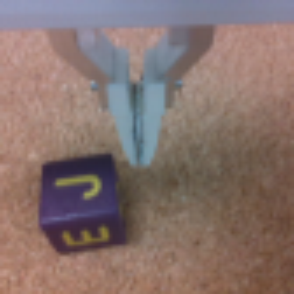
- Can the hand, opened 0.8 inches, get around the purple block? Answer yes or no.
- no
- Camera-to-purple block range?
- around 6.4 inches
